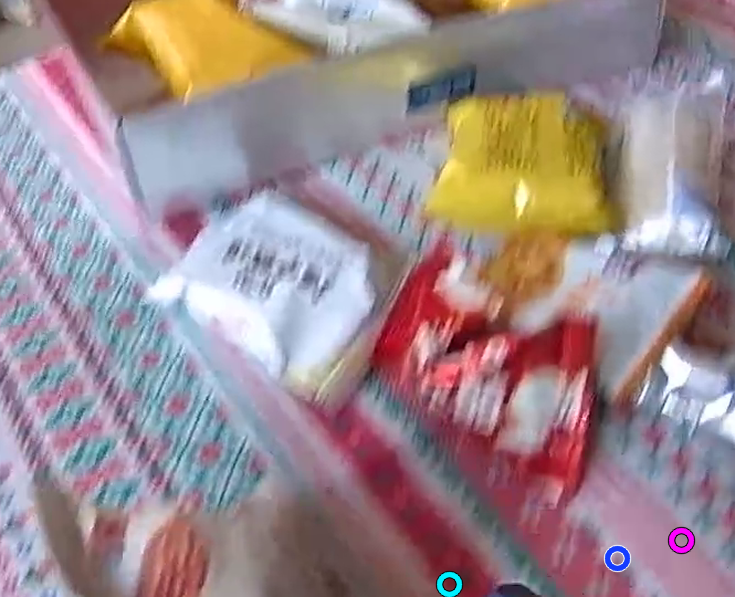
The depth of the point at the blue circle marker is 0.20m.
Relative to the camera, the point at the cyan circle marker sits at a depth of 0.20m.
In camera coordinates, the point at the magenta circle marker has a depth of 0.20m.
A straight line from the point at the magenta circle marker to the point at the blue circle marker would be 0.02m long.
